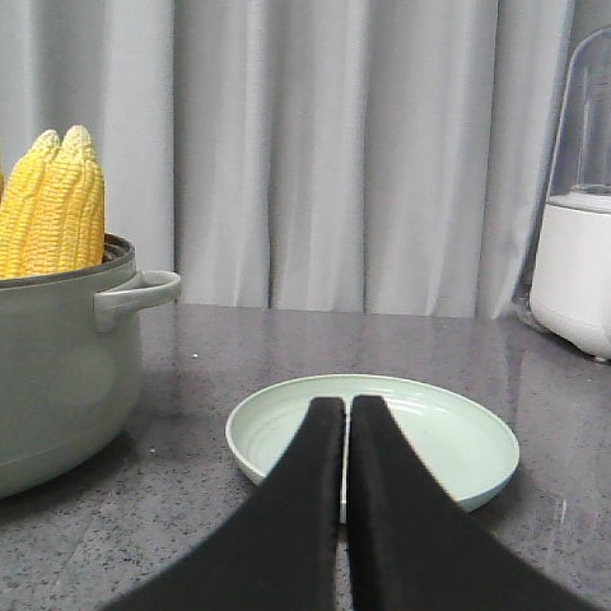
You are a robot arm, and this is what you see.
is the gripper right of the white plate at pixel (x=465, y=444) no
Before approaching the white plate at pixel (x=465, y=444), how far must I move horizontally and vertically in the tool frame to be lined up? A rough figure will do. Go 0.09 m right and 0.20 m down.
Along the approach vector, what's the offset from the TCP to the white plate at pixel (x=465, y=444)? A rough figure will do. It's 0.28 m.
